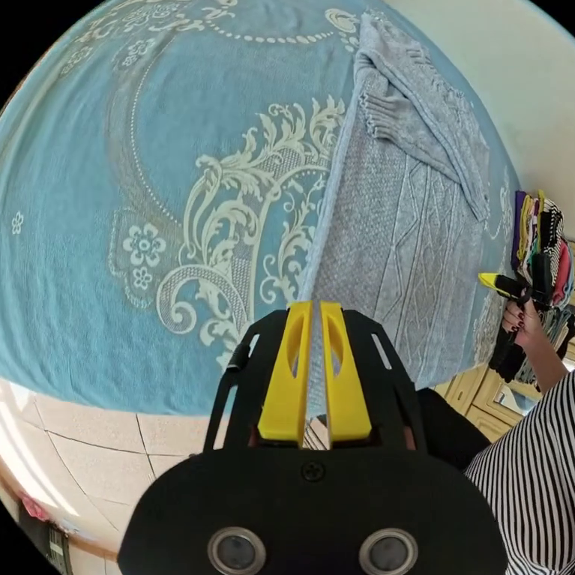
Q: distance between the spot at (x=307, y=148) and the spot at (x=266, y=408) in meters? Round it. 0.24 meters
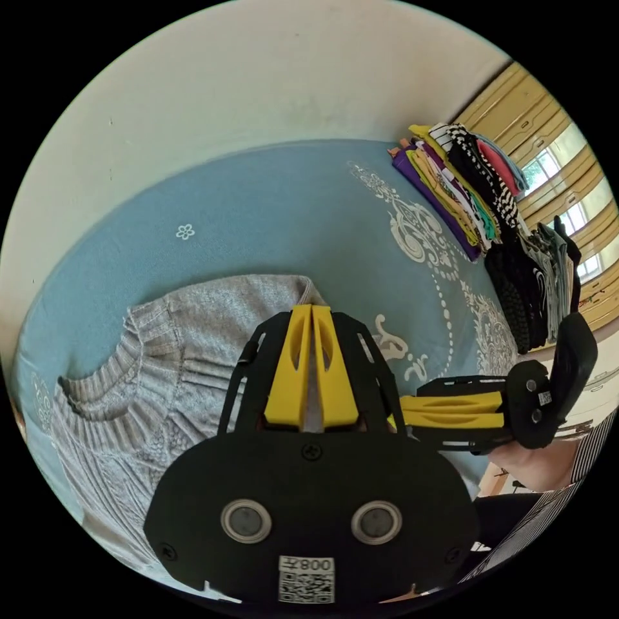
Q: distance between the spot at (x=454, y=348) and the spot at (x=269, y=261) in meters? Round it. 0.33 meters
